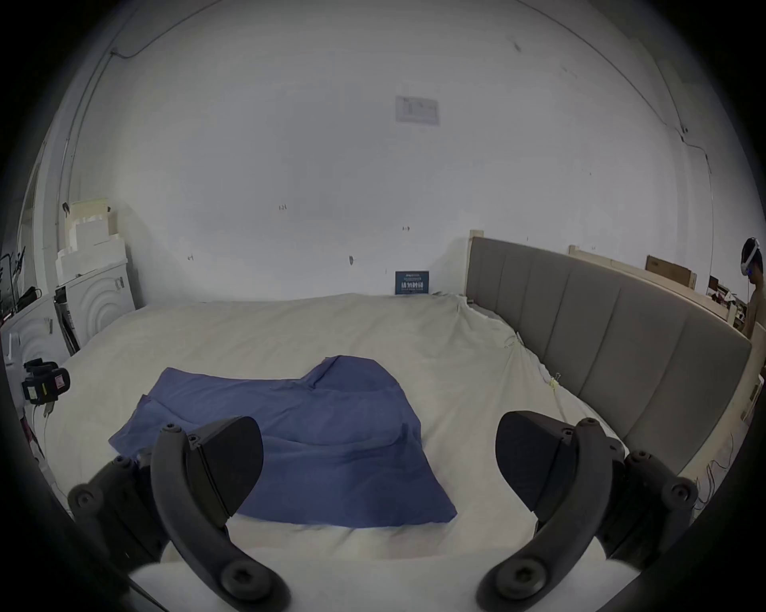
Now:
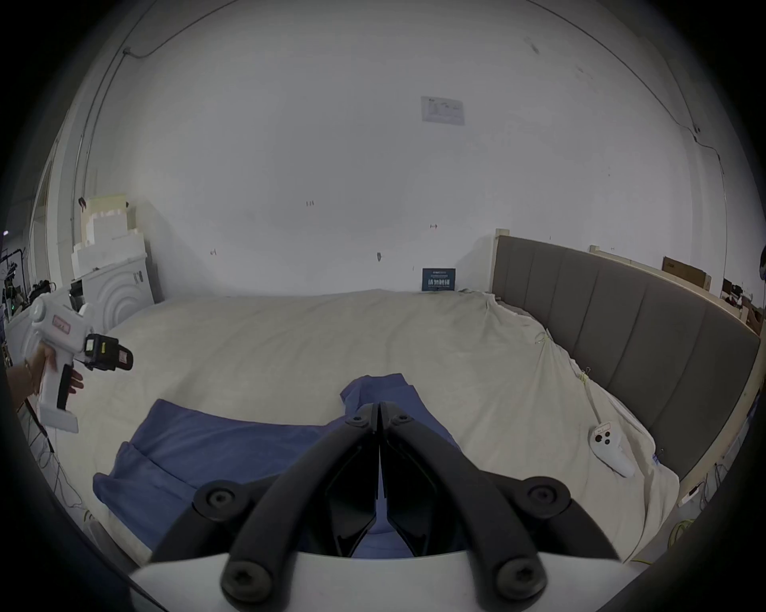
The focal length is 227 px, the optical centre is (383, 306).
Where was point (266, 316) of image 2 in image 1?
[238, 322]
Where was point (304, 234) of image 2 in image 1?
[277, 238]
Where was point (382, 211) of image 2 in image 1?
[354, 215]
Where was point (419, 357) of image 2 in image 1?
[382, 364]
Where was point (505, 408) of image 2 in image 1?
[464, 417]
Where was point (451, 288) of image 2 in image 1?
[425, 291]
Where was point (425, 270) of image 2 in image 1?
[398, 273]
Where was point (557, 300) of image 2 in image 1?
[528, 303]
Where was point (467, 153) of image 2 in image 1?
[441, 154]
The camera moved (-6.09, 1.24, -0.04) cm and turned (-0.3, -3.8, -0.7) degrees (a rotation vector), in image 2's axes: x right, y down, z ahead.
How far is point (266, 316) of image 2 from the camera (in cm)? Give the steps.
Same point in image 1: (238, 322)
Lens distortion: too large to triangulate
Depth by eye ~ 81.2 cm
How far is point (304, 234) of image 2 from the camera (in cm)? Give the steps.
Same point in image 1: (277, 238)
Lens distortion: too large to triangulate
Depth by eye ~ 105.7 cm
